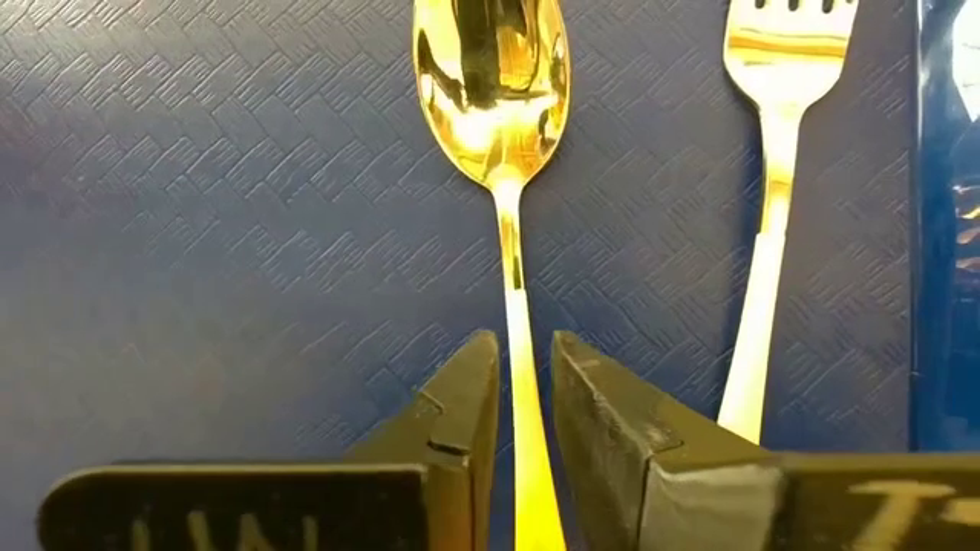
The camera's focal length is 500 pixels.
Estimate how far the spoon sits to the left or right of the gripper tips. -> 0.011 meters to the left
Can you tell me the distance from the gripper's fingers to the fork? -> 0.089 meters
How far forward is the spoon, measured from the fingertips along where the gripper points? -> 0.029 meters
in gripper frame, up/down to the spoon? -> 0.065 meters up
